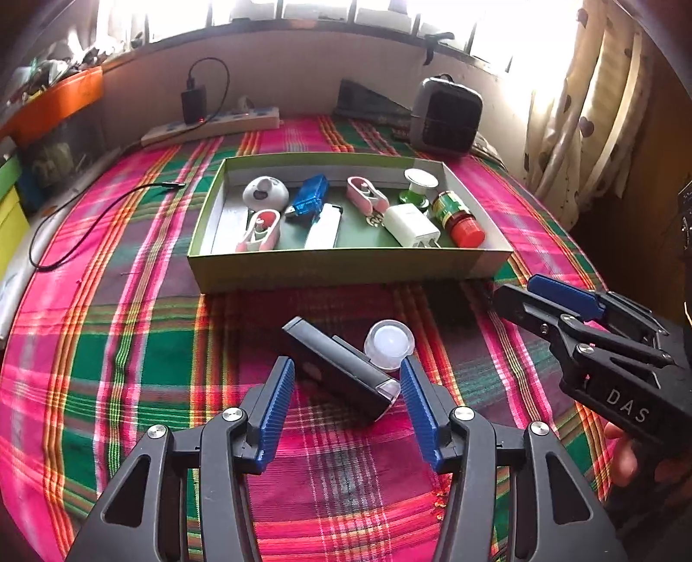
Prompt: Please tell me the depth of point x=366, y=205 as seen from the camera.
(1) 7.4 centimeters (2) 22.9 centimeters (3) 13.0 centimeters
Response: (2)

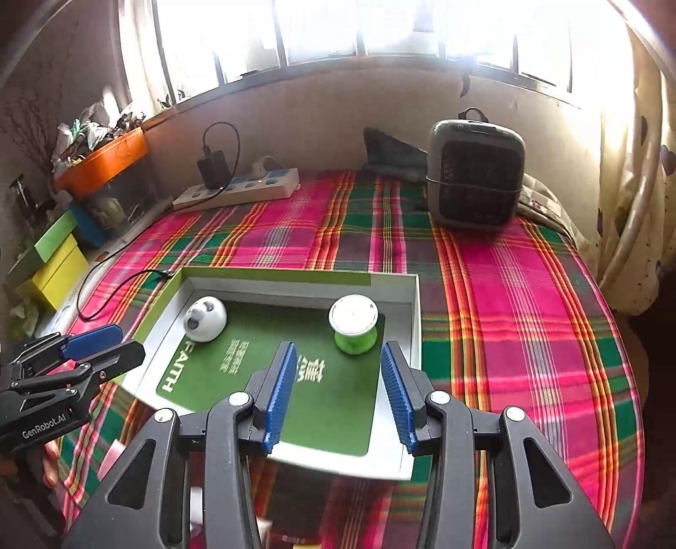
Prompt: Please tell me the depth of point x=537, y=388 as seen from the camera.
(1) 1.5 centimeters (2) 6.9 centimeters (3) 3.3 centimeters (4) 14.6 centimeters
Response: (4)

